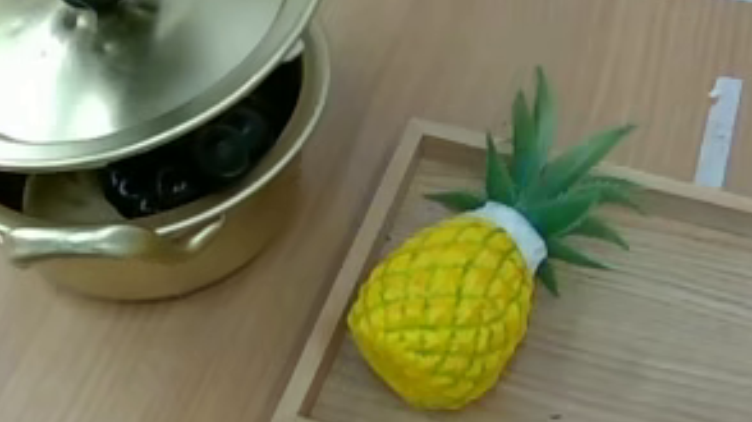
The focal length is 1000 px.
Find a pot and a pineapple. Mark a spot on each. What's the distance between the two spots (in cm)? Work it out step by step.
Pot: at (54, 231), depth ≈ 32.2 cm
Pineapple: at (441, 310), depth ≈ 33.0 cm
Difference across the image ≈ 12.8 cm
Depth difference = 33.0 − 32.2 = 0.8 cm
Distance = √(difference across the image² + depth difference²) = √(12.8² + 0.8²) = 12.8 cm
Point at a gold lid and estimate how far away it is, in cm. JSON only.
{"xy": [11, 78], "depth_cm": 35.5}
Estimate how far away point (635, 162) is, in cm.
44.4
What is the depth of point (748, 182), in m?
0.434
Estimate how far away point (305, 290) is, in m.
0.417
